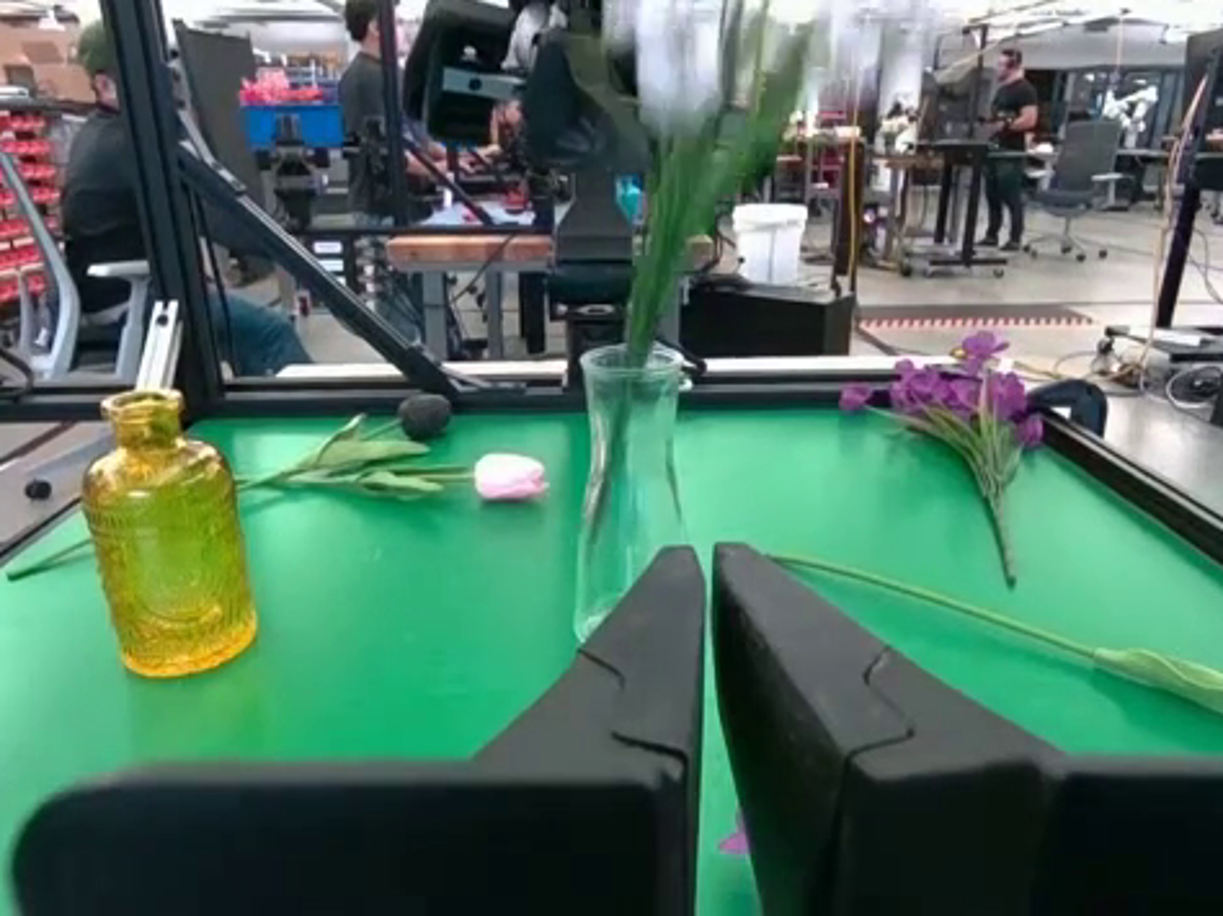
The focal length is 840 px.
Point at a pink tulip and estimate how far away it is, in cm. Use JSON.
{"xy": [512, 478], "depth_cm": 58.1}
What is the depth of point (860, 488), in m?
0.596
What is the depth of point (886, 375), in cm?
82.7
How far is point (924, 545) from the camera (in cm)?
51.3
